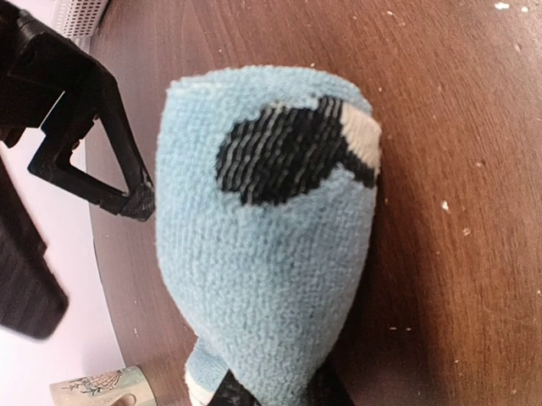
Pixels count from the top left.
Need the closer of pixel [212, 83] and pixel [96, 211] to the camera.
(A) pixel [212, 83] (B) pixel [96, 211]

(A) pixel [212, 83]

Need the closer of pixel [69, 277] and pixel [415, 52] to the camera.
(A) pixel [69, 277] (B) pixel [415, 52]

(B) pixel [415, 52]

Please report the distance between the lens and the roll at [262, 278].
(A) 3.1 centimetres (B) 5.6 centimetres

(B) 5.6 centimetres

What's the camera depth reading for pixel [512, 271]?
(A) 8.5 centimetres (B) 6.0 centimetres

(B) 6.0 centimetres

Please report the distance between the lens and pixel [473, 267].
(A) 9.9 centimetres (B) 6.8 centimetres (C) 14.3 centimetres

(B) 6.8 centimetres

